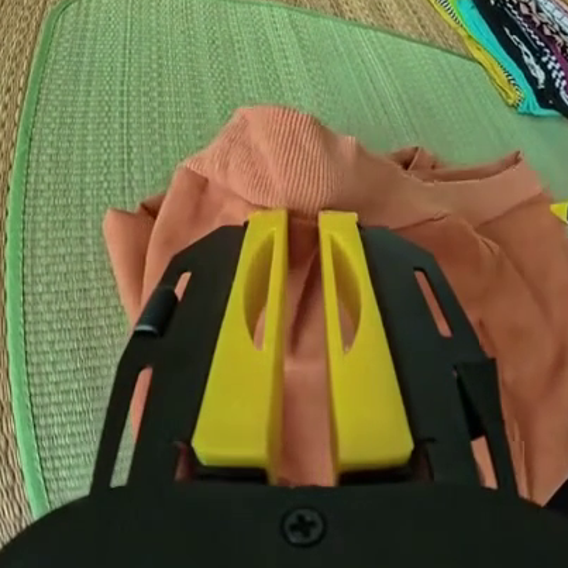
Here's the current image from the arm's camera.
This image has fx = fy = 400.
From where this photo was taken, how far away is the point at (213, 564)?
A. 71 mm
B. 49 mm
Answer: B
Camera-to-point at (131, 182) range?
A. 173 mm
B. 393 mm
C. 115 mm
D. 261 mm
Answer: B
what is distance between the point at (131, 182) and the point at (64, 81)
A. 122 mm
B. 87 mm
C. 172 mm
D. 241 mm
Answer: C
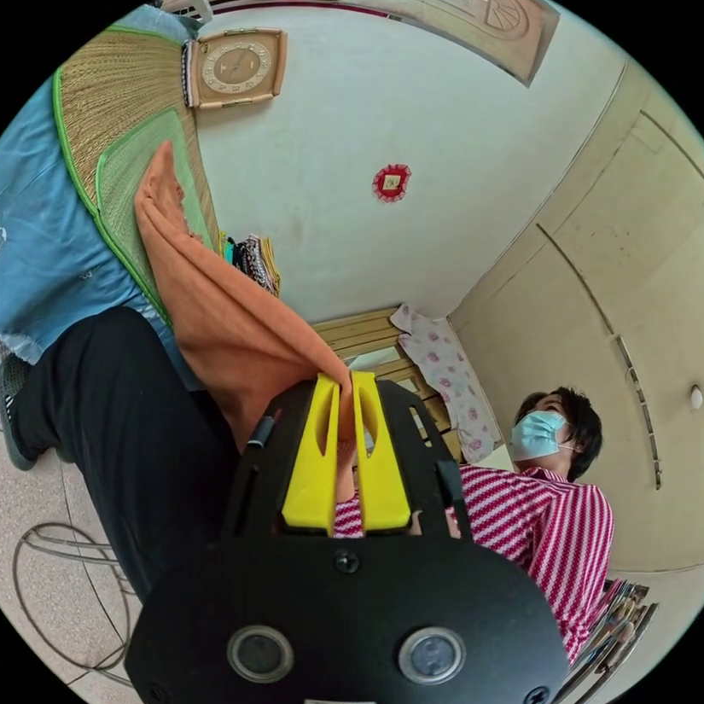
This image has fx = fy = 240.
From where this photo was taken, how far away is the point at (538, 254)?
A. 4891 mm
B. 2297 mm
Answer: B
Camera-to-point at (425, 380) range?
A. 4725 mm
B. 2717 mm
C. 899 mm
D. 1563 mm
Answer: B
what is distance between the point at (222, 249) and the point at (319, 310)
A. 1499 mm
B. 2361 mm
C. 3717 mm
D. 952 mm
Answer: A
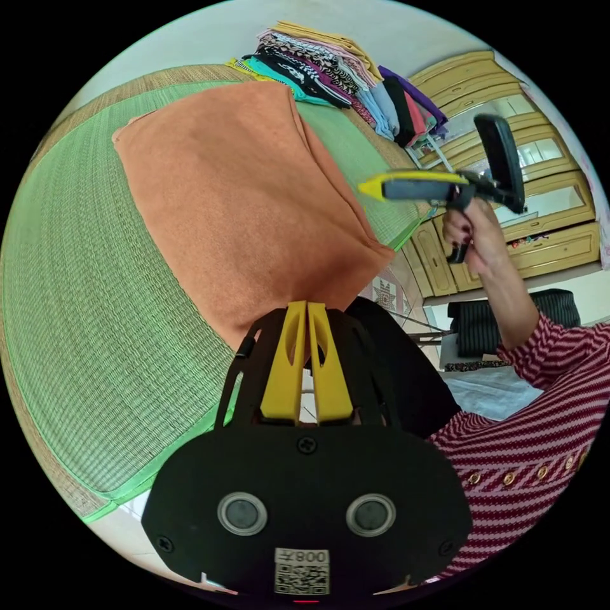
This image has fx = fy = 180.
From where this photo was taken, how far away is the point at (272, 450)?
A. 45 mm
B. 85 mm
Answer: A
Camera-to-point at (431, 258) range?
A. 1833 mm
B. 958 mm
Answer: A
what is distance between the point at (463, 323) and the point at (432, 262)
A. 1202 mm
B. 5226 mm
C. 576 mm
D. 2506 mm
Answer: A
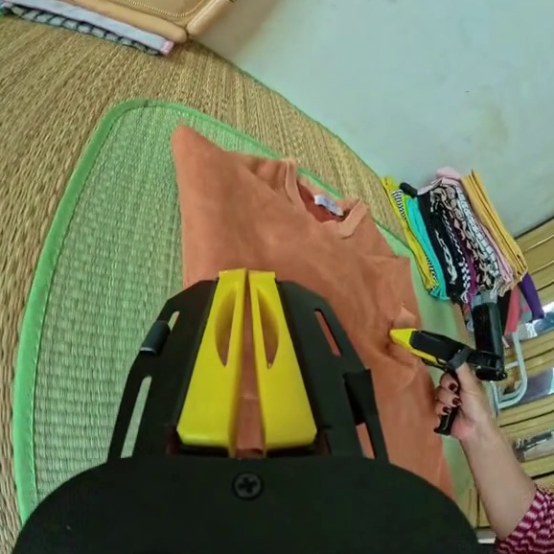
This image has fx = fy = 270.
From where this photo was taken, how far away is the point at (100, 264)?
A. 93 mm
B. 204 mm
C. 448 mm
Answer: B
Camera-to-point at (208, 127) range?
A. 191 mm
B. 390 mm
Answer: B
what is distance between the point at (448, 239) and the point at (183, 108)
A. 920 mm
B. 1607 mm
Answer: A
